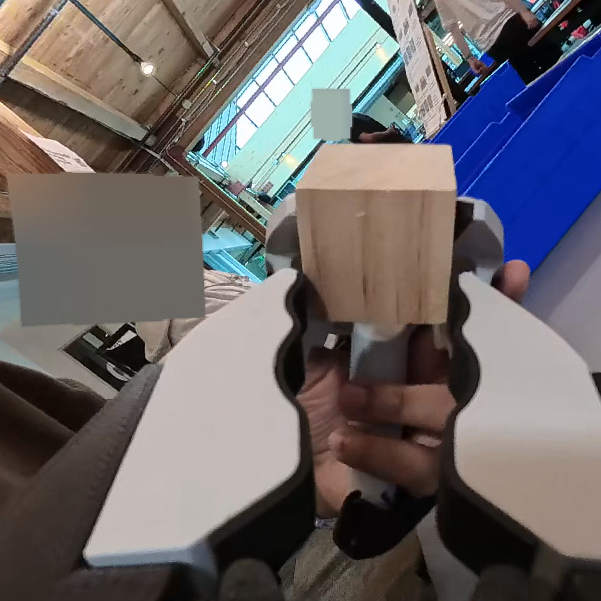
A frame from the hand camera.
pixel (563,473) vs pixel (381,596) closest: pixel (563,473)
pixel (112,552) vs pixel (554,355) closest: pixel (112,552)
pixel (198,387) vs pixel (39,88) closest: pixel (198,387)
pixel (35,52) distance to camera (cm): 425.9
pixel (198,387) distance from pixel (563,473) (cm): 6.2
